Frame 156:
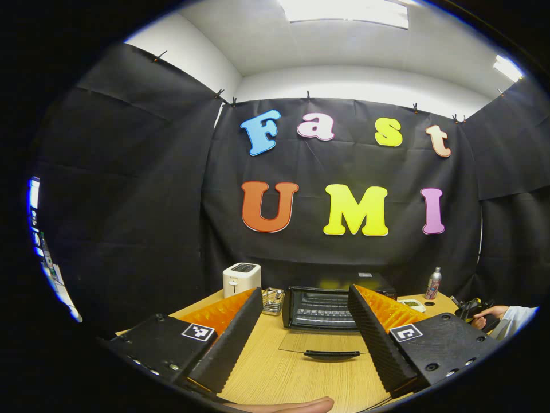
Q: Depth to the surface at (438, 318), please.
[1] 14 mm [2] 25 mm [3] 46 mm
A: 3
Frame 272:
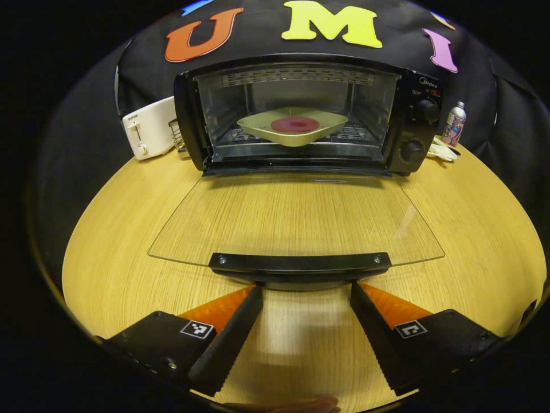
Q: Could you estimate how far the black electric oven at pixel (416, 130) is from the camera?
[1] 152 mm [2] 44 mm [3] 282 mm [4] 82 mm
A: 1
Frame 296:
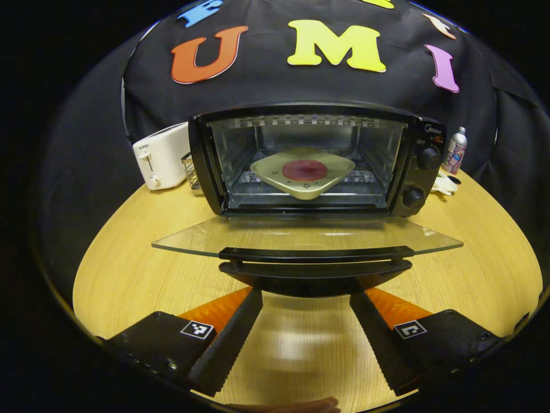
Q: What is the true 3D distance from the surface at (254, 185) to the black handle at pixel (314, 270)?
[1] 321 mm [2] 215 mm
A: 2
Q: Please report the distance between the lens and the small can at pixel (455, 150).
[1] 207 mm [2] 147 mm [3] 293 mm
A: 3
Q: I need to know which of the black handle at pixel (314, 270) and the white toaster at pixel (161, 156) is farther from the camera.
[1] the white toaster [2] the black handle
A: 1
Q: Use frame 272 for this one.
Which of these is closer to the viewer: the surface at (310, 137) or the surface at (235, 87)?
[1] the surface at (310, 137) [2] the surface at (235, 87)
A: 1
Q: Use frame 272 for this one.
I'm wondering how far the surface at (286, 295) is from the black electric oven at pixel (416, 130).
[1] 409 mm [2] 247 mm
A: 2
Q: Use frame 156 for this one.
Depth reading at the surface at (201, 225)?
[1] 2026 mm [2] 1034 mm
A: 2
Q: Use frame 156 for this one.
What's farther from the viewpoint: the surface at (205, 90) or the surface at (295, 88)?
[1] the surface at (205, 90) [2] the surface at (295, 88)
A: 2
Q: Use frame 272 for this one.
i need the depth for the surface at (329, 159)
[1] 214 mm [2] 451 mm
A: 1
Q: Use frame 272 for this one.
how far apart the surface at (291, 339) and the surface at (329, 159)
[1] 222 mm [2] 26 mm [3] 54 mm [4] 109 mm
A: 1
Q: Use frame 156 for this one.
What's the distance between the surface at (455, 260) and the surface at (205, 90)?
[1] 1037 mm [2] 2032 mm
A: 2
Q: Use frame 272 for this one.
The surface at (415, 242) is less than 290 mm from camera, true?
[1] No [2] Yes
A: 2
